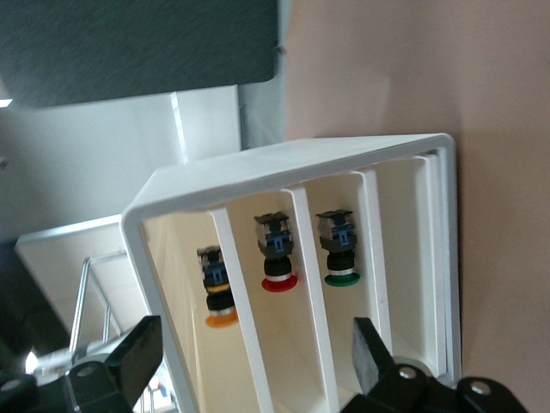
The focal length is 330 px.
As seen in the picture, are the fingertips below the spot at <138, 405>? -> No.
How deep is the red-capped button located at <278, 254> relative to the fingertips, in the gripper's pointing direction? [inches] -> Approximately 6.9 inches.
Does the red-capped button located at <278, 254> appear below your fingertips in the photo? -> No.
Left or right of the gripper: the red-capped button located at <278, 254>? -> Right.
